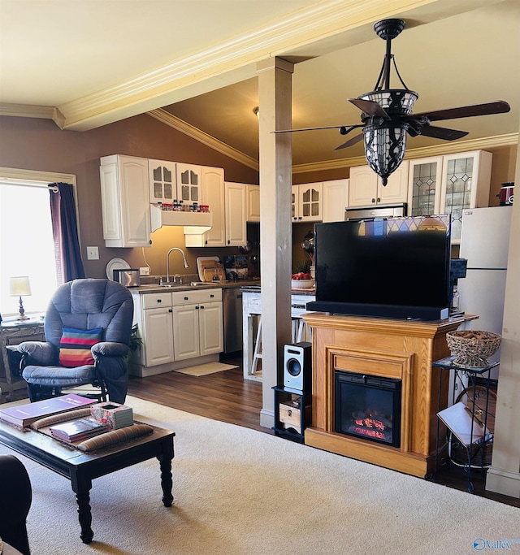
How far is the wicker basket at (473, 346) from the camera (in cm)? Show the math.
Edges: (445, 339), (501, 339)
Physical size ≈ 29.4 cm
Size in pixels = 501 - 445 = 56 px
Focal length ≈ 460 px
Depth = focal length · physical size / size in pixels = 460 · 29.4 / 56 = 241.5 cm
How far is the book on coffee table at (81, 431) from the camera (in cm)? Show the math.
Edges: (53, 437), (102, 423)
Physical size ≈ 26.0 cm
Size in pixels = √((102 - 53)² + (437 - 423)²) = 51 px
Depth = focal length · physical size / size in pixels = 460 · 26.0 / 51 = 234.5 cm
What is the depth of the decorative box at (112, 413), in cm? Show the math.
Edges: (90, 416), (133, 416)
Physical size ≈ 22.2 cm
Size in pixels = 133 - 90 = 43 px
Depth = focal length · physical size / size in pixels = 460 · 22.2 / 43 = 237.5 cm
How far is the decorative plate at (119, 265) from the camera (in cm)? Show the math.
Edges: (106, 276), (127, 262)
Physical size ≈ 28.5 cm
Size in pixels = √((127 - 106)² + (276 - 262)²) = 25 px
Depth = focal length · physical size / size in pixels = 460 · 28.5 / 25 = 524.4 cm
